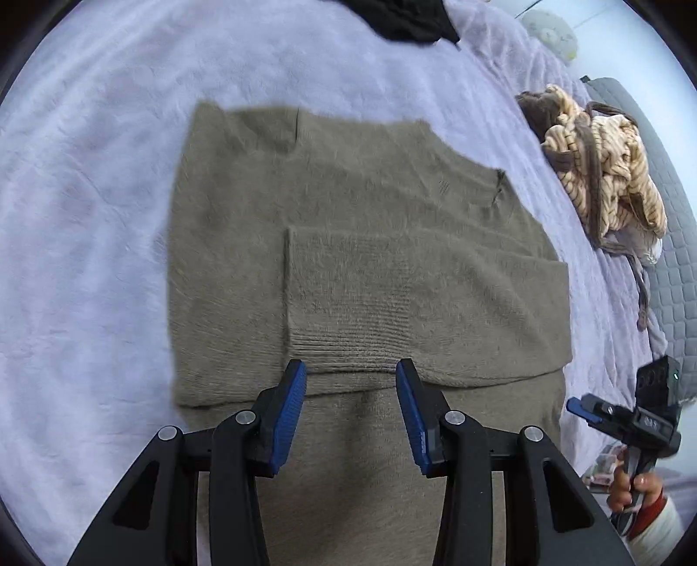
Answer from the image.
1. Locate the olive sweater and estimate the distance from the camera (centimeters). Write "unknown" for anything that's not in the picture.
[348, 261], 16.1 centimeters
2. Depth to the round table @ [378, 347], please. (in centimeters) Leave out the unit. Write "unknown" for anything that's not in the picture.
unknown
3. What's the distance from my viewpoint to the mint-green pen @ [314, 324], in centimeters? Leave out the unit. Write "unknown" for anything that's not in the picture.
unknown
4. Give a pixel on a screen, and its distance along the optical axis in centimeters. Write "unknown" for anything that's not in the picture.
unknown
